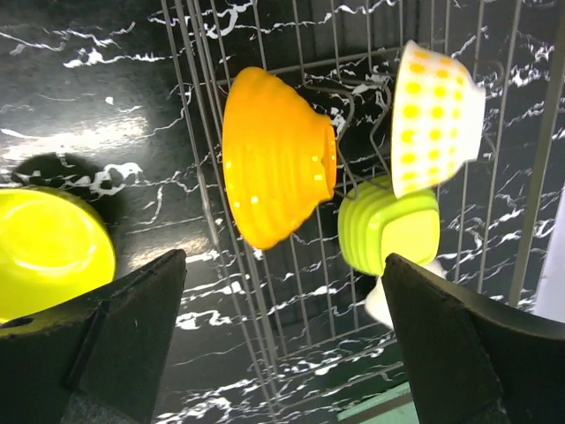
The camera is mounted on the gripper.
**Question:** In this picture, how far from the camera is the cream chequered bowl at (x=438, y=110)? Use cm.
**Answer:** about 22.8 cm

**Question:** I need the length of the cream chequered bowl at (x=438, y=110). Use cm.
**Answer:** about 9.2 cm

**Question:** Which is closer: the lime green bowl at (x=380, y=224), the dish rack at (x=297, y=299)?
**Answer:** the lime green bowl

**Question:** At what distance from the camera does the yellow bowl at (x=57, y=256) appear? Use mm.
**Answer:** about 293 mm

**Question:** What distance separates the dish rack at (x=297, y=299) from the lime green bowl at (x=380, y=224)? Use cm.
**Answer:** about 14.7 cm

